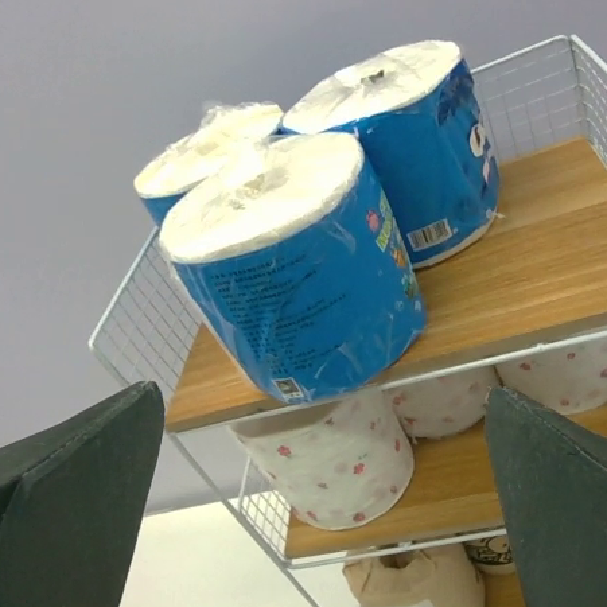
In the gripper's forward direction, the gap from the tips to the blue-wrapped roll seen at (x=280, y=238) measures 10.7cm.
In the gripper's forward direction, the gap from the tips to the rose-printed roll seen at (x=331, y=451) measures 10.3cm.
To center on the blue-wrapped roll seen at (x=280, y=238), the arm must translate left.
